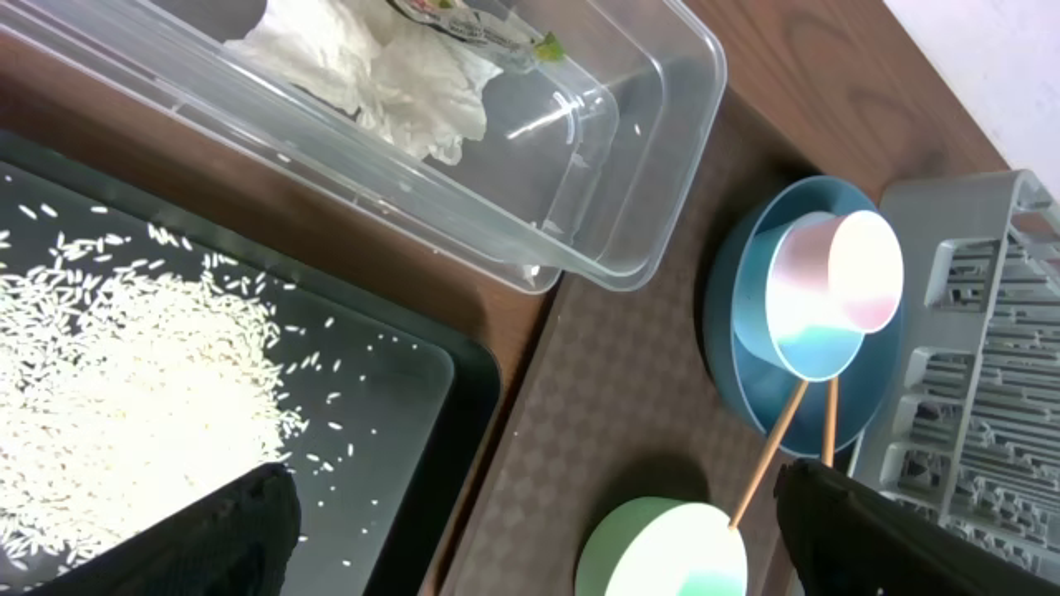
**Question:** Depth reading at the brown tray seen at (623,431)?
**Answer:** 35.9 cm.

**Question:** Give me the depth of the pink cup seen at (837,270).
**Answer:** 32.2 cm.

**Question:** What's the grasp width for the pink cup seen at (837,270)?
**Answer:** 8.6 cm.

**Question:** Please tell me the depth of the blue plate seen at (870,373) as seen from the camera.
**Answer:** 43.0 cm.

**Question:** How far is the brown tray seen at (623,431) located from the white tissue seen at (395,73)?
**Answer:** 25.5 cm.

